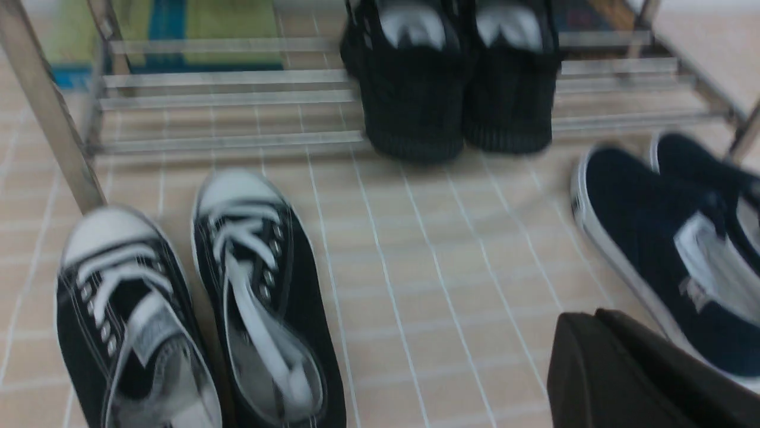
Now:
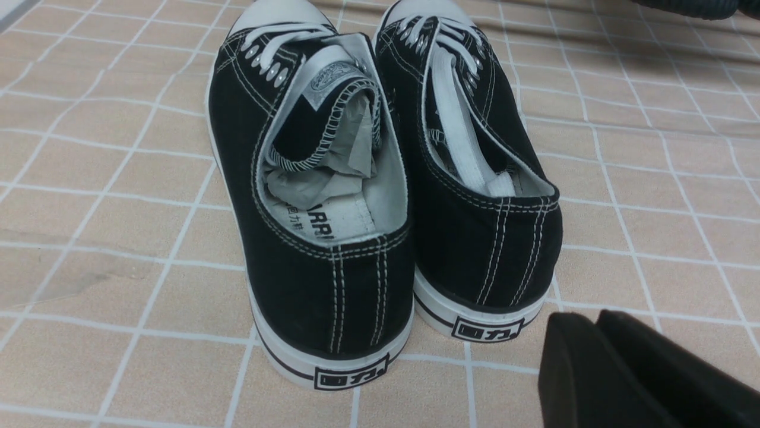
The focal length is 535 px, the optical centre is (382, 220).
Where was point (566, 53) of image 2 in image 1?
[359, 177]
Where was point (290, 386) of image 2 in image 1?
out of view
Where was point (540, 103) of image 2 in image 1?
[339, 238]
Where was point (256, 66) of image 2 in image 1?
[92, 316]
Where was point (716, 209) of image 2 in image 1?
[472, 308]
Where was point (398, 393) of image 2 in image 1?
out of view
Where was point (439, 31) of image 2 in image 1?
[236, 243]
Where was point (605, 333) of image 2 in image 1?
on the gripper
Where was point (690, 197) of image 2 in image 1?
[454, 302]
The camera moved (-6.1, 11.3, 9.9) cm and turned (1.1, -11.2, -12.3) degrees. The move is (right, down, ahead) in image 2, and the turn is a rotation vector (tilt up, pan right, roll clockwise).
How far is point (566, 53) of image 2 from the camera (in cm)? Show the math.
In image 1: (359, 177)
Lens distortion: small
Corrected for the turn = (359, 177) rotated by (-1.1, 11.2, 12.3) degrees = (472, 194)
Disparity in y = 194 − 53 = 141 px
Pixels from centre = 194 − 220 = -26 px
Depth = (focal length × move down − pixels from centre × move ahead) / disparity = (535 × 11.3 − (-26) × 9.9) / 141 = (6045.5 − (-257.4)) / 141 = 6302.9 / 141 = 44.7 cm
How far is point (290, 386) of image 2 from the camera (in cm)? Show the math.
In image 1: out of view, so can't triangulate
Depth by eye ≈ 22.2 cm
